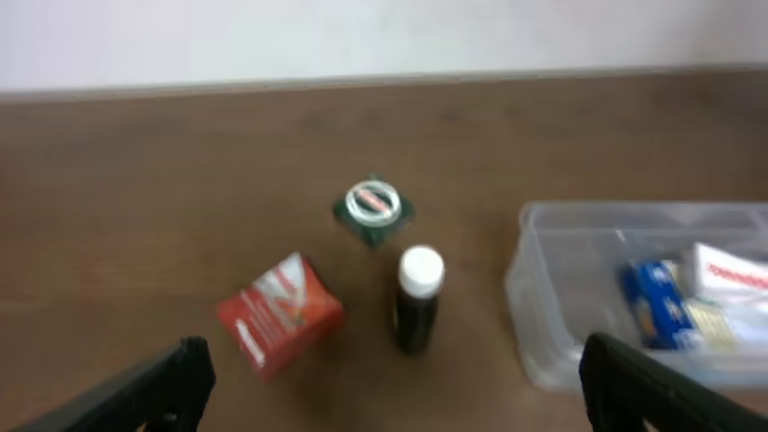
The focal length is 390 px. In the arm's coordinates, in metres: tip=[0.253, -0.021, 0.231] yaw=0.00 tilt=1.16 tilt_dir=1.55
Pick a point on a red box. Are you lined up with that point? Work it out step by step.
Red box: pixel (279, 315)
Spot straight below the gripper: below the picture
Error right in the picture ≈ -0.079 m
Error up in the picture ≈ 0.110 m
Picture right, in the arm's axes = (cos(yaw), sin(yaw)) = (cos(0.00), sin(0.00)) = (1.000, 0.000)
Picture up, in the arm's axes = (-sin(yaw), cos(yaw)) = (0.000, 1.000)
Move = error right × picture right + error up × picture up = -0.079 × (1.000, 0.000) + 0.110 × (0.000, 1.000) = (-0.079, 0.110) m
Target = tip + move = (0.253, -0.021) + (-0.079, 0.110) = (0.174, 0.089) m
Length of the move = √((-0.079)² + 0.110²) = 0.135 m
Lined up (within 0.02 m)? 0.135 ≥ 0.02, so no
